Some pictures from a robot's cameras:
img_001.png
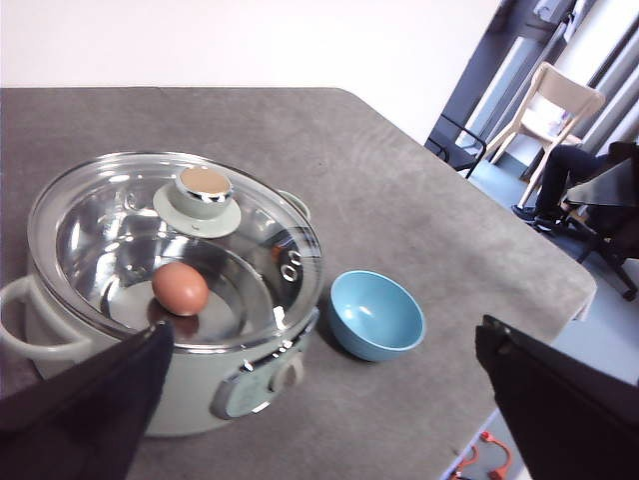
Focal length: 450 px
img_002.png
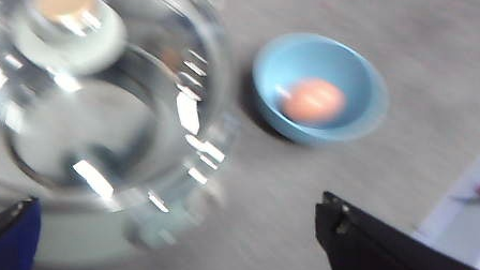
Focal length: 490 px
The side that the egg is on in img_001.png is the left.
